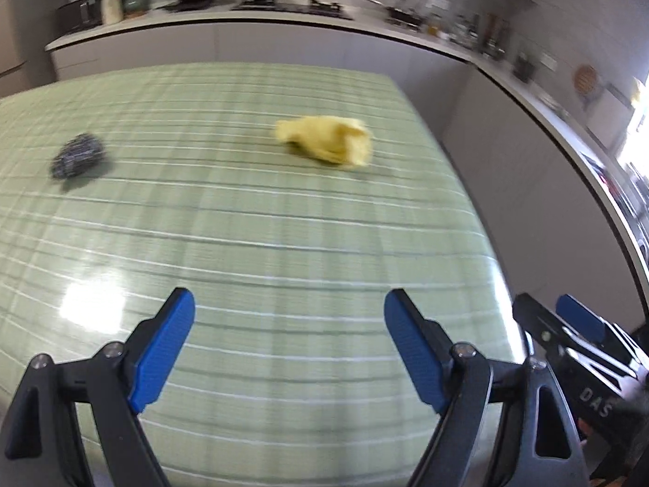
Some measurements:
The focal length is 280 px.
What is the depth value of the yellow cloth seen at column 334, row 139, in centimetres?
29.5 centimetres
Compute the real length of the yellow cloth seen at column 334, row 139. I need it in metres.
0.113 metres
